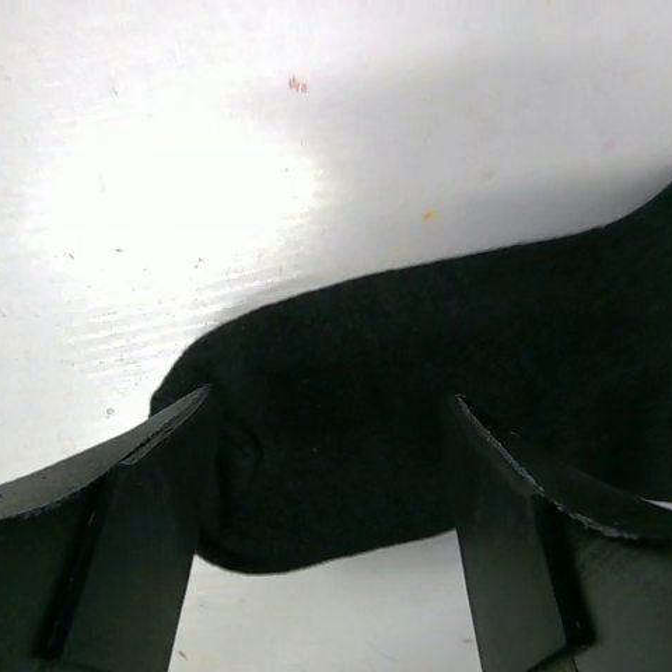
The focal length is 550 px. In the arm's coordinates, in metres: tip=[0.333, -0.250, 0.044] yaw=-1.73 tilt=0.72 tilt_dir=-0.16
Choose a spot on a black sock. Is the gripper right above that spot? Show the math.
Black sock: pixel (494, 378)
Spot straight below the gripper: (334, 380)
Offset right in the picture ≈ 0.053 m
Offset up in the picture ≈ 0.000 m
Picture right, in the arm's axes = (cos(yaw), sin(yaw)) = (cos(-1.73), sin(-1.73)) = (-0.159, -0.987)
Picture up, in the arm's axes = (-sin(yaw), cos(yaw)) = (0.987, -0.159)
Move = offset right * picture right + offset up * picture up = 0.053 * (-0.159, -0.987) + 0.000 * (0.987, -0.159) = (-0.008, -0.052) m
New position = tip + move = (0.333, -0.250) + (-0.008, -0.052) = (0.325, -0.302) m
Distance to move = sqrt((-0.008)^2 + (-0.052)^2) = 0.053 m
Lined up (within 0.02 m)? 0.053 >= 0.02, so no
